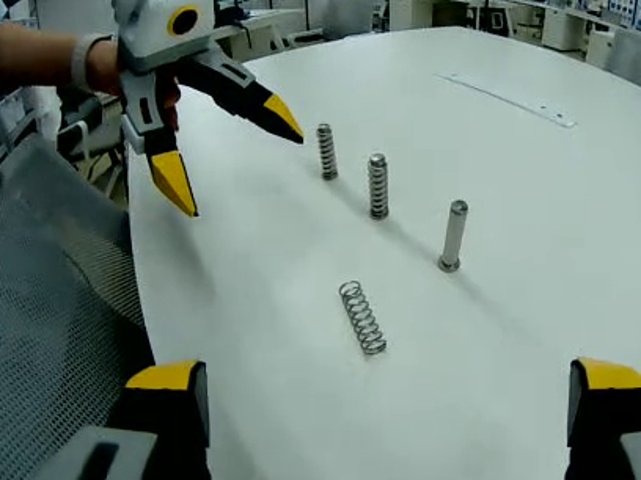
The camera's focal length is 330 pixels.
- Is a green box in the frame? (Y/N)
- N.
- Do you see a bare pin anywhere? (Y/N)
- Y.
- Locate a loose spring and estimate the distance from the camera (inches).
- (x=362, y=316), 8.7 in
